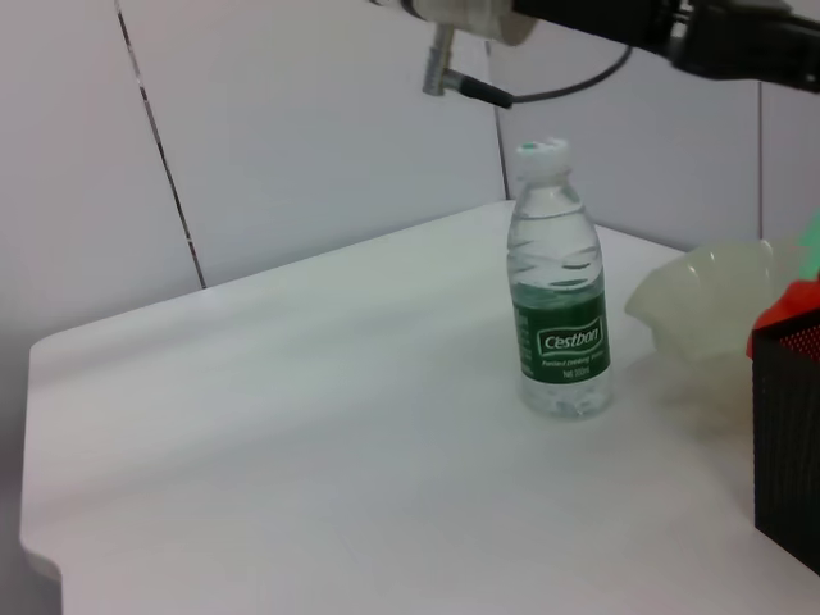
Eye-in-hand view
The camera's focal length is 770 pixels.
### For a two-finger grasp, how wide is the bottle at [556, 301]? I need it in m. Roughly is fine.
Probably around 0.06 metres.

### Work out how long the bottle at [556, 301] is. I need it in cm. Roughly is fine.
I make the bottle at [556, 301] about 18 centimetres.

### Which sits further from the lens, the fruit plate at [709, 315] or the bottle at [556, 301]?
The fruit plate, I'd say.

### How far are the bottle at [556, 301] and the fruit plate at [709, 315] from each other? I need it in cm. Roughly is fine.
Close to 16 centimetres.

